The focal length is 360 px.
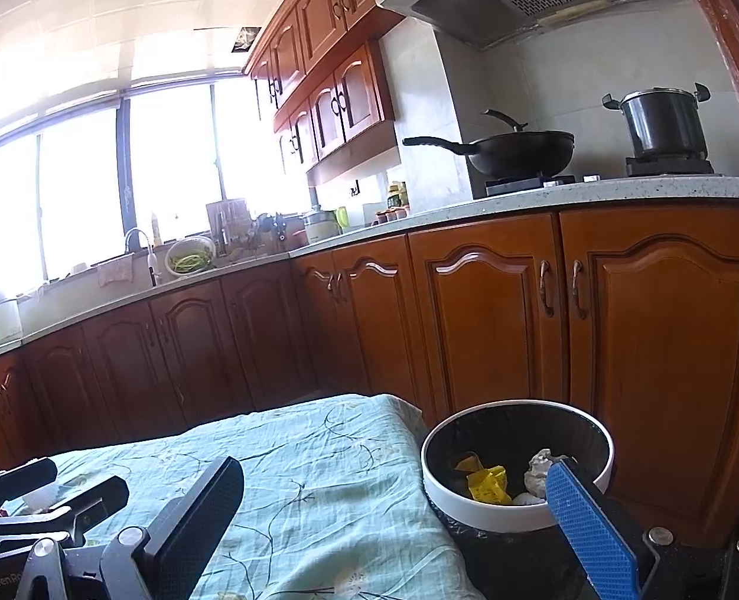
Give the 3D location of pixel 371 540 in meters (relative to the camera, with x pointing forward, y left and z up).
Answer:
(0.260, 0.001, -0.202)

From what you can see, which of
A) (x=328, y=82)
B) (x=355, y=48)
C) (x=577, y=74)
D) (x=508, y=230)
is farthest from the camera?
(x=328, y=82)

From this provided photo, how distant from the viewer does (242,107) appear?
2.271 m

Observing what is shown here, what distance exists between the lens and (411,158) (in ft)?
4.421

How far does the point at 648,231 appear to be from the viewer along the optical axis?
0.463m

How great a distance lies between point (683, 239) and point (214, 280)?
1.671 metres

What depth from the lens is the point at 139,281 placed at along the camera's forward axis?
1.789 m

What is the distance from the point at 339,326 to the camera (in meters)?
1.476

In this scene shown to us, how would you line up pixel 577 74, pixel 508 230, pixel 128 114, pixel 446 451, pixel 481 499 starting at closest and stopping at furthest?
pixel 481 499 < pixel 446 451 < pixel 508 230 < pixel 577 74 < pixel 128 114

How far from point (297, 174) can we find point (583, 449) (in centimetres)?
219.8

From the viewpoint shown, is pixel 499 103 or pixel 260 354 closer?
pixel 499 103

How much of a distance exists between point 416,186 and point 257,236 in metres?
1.068

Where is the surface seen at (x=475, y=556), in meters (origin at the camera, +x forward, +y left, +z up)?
(0.244, -0.089, -0.216)

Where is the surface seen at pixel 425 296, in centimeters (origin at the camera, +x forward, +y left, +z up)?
(99.2, -15.3, 1.0)

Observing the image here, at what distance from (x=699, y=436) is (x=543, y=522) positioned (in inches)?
19.18

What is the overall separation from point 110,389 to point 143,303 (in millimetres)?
415

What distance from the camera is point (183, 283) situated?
1.498 m

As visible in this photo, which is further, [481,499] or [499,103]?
[499,103]

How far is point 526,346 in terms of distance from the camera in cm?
73.8

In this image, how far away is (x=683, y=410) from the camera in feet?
1.454

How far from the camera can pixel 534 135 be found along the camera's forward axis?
2.606 feet

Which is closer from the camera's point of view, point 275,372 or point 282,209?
point 275,372

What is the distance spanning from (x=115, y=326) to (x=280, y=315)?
2.644ft
